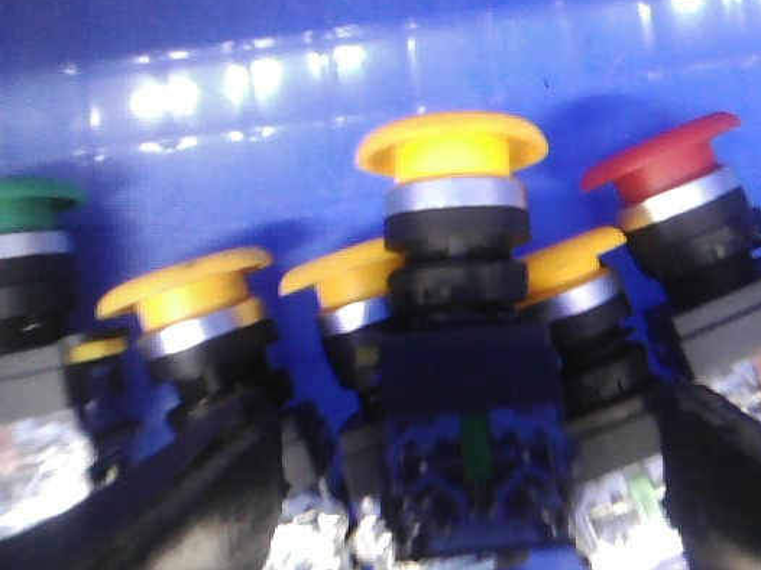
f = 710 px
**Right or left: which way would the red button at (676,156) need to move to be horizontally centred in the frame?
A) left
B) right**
A

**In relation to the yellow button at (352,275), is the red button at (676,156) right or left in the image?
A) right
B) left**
A

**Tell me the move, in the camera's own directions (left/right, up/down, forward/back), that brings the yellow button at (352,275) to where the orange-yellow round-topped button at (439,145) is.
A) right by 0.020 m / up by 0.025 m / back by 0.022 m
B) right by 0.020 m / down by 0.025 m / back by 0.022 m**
A

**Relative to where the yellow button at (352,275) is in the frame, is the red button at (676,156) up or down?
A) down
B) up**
B

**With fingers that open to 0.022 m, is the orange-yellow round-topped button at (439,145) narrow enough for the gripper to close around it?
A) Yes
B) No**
A

